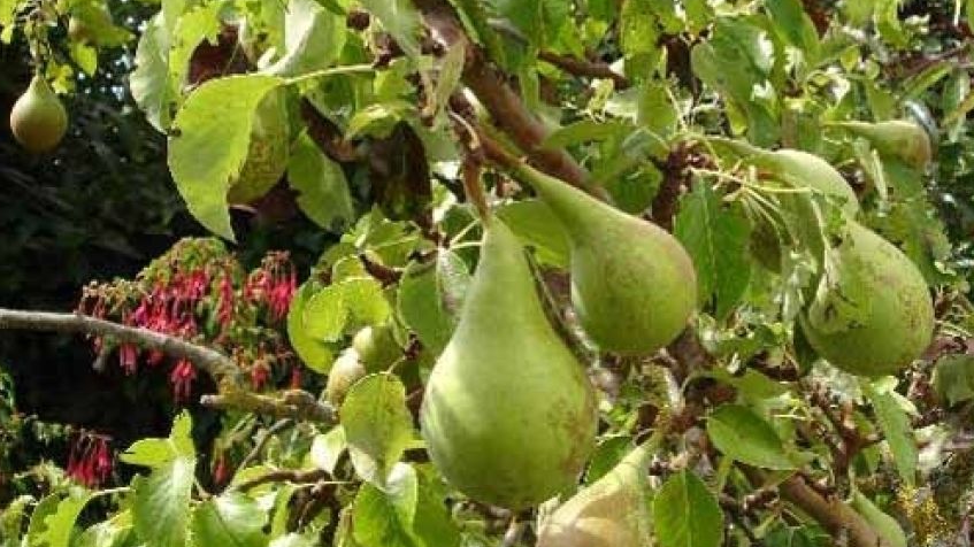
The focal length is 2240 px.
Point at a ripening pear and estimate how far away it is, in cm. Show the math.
Position in the image: (506, 391)
Opposite edges: (497, 218), (515, 508)
Span in the image = √((515 − 497)² + (508 − 218)²) = 291 px
Actual span ≈ 10.0 cm
Depth = focal length × actual span / span in the image = 2240 × 10.0 / 291 = 77.0 cm
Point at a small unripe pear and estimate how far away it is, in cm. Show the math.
Position in the image: (868, 306)
Opposite edges: (852, 220), (879, 377)
Span in the image = √((879 − 852)² + (377 − 220)²) = 159 px
Actual span ≈ 6.6 cm
Depth = focal length × actual span / span in the image = 2240 × 6.6 / 159 = 93.0 cm
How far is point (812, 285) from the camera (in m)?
0.945
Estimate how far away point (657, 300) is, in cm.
79.6
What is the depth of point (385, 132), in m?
0.960
